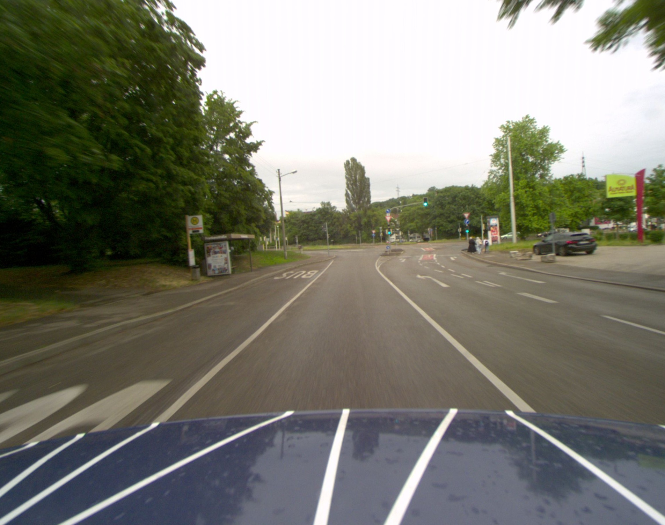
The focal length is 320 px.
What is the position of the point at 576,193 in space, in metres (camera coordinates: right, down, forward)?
(55.64, -15.75, 69.36)

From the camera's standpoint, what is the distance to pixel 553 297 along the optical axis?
329 inches

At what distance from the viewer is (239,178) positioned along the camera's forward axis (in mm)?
24985

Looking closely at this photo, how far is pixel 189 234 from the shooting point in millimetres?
16681

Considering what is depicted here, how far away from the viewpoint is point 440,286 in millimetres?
11613

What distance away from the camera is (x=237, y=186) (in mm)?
24591

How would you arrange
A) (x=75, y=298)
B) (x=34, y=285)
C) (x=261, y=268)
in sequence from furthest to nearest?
(x=261, y=268) → (x=34, y=285) → (x=75, y=298)

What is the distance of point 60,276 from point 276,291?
10.7 metres

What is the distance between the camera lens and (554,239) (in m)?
16.6

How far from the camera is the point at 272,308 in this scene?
31.0ft

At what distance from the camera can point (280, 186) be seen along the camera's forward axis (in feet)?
111

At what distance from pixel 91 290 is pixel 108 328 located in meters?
8.47

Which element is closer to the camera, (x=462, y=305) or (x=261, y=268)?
(x=462, y=305)

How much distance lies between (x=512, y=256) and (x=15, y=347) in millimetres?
23997

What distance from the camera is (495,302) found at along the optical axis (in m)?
8.13

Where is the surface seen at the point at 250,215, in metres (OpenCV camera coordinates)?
(-7.51, -4.40, 29.63)

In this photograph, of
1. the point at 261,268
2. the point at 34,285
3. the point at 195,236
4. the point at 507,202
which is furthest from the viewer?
the point at 507,202

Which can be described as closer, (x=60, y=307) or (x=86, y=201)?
(x=60, y=307)

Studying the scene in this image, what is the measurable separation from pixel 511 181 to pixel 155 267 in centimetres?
3965

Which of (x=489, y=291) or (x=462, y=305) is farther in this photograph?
(x=489, y=291)

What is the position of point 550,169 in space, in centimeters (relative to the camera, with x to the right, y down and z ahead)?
(2891, -1234, 4026)

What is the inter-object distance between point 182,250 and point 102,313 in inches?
392

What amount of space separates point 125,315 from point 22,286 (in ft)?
31.8
